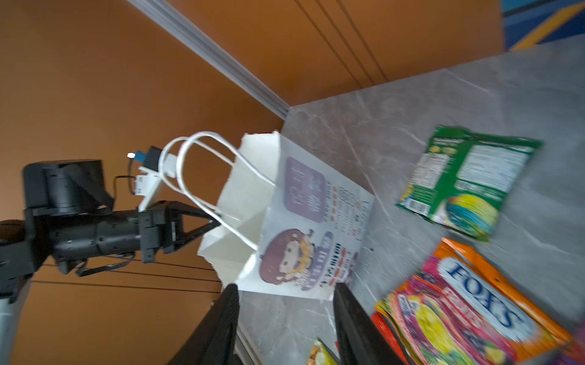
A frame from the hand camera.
hey, could you tell me where the green packet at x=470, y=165 is compared to the gripper's fingertips? i'd like x, y, z in inches, with the camera's axes being x right, y down, z forward.
=> (11.2, -2.6, 8.6)
